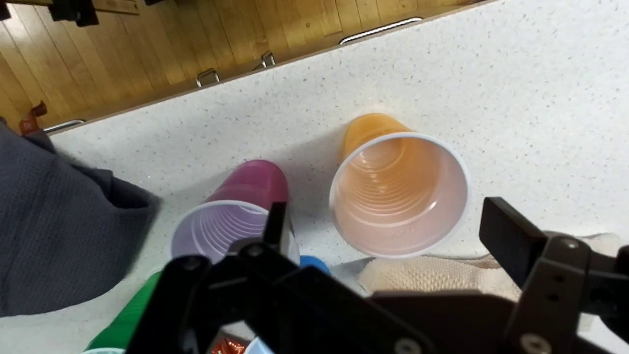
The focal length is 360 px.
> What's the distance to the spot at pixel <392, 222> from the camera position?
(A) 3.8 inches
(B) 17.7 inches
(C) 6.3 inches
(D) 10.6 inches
(D) 10.6 inches
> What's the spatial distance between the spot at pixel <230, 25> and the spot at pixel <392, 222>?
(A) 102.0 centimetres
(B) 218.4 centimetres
(A) 102.0 centimetres
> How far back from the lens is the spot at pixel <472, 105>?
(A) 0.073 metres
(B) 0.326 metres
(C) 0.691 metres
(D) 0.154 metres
(B) 0.326 metres
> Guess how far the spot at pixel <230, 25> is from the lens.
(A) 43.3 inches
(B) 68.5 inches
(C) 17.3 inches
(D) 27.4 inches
(A) 43.3 inches
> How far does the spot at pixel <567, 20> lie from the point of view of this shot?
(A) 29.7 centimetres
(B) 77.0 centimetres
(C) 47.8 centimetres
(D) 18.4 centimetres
(A) 29.7 centimetres
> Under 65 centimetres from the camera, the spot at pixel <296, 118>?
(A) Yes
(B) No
(A) Yes
